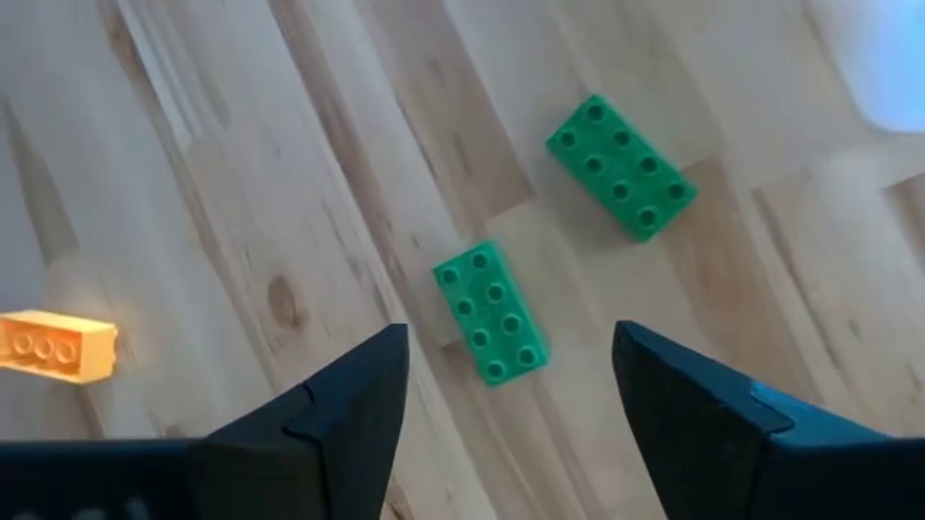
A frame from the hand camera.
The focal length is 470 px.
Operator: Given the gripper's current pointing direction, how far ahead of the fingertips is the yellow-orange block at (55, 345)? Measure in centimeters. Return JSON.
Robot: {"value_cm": 14.4}
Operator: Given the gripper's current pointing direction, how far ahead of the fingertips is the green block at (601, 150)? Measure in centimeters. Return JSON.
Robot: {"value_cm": 11.4}
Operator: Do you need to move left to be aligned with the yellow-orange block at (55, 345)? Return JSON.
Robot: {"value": true}
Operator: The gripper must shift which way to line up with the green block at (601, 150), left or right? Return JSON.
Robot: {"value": "right"}
